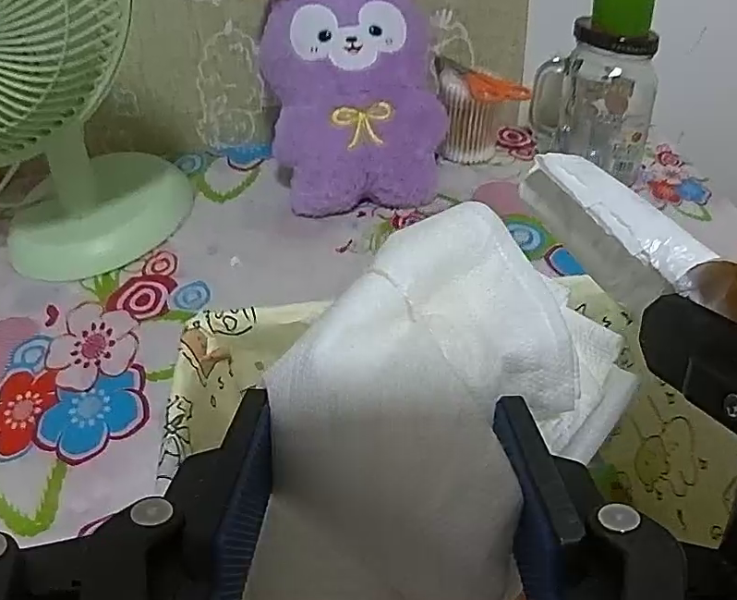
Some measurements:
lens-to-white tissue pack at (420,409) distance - 11 centimeters
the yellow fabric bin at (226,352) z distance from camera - 22 centimeters
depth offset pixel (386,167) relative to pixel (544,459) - 33 centimeters
